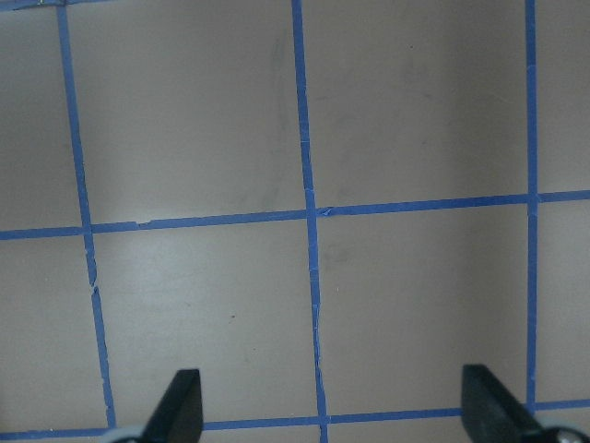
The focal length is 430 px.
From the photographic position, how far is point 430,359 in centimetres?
48.0

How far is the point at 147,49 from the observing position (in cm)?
44.1

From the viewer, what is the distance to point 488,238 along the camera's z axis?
1.515 feet

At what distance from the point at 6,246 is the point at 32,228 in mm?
36

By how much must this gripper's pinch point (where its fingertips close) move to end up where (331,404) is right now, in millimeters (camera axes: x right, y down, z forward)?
(28, 150, 328)

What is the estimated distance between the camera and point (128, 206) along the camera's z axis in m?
0.462

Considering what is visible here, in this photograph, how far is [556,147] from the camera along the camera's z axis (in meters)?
0.448

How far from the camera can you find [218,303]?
47.4 cm

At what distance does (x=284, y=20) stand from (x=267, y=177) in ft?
0.525

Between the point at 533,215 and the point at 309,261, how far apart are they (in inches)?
9.65

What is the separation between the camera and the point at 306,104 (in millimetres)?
446

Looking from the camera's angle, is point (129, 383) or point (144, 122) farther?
point (129, 383)

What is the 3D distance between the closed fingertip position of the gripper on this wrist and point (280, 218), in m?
0.309

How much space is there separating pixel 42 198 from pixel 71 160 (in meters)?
0.053

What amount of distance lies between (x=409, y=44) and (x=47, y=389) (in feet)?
1.804

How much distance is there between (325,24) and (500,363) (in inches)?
16.26

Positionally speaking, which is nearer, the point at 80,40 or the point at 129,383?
the point at 80,40

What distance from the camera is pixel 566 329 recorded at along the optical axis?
1.553 feet

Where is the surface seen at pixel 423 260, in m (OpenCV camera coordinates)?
(0.139, 0.041, 0.466)

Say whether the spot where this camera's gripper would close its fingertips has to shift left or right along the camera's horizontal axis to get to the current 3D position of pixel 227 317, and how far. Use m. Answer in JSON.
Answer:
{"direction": "left", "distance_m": 0.089}

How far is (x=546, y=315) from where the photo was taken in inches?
18.57

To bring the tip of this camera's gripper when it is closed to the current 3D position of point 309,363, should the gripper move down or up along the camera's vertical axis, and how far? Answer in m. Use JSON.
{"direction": "down", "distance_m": 0.100}

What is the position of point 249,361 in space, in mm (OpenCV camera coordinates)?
(-53, 156, 483)

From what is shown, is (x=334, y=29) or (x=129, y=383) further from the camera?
(x=129, y=383)

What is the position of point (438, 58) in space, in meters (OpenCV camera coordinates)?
(0.146, -0.169, 0.439)
